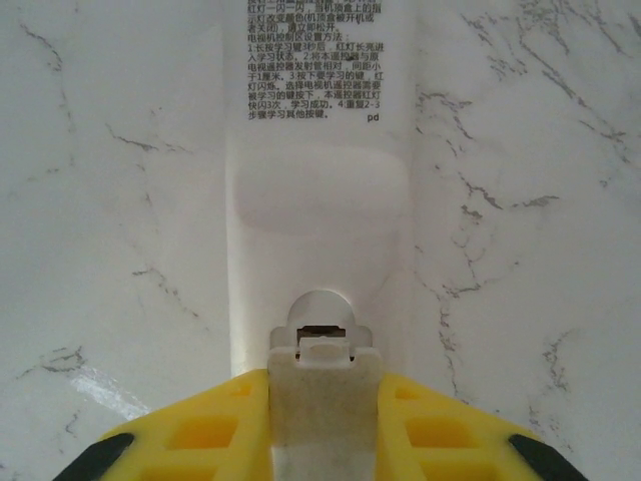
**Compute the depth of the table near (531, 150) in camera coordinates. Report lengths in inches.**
about 4.7 inches

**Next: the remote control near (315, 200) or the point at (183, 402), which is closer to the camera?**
the point at (183, 402)

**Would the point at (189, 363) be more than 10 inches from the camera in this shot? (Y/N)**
N

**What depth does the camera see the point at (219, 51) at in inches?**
about 4.8 inches

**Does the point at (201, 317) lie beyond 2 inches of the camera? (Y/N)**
Y

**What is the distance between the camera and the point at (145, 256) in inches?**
about 4.8 inches

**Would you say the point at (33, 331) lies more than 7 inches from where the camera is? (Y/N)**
N

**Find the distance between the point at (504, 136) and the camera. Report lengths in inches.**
about 4.7 inches

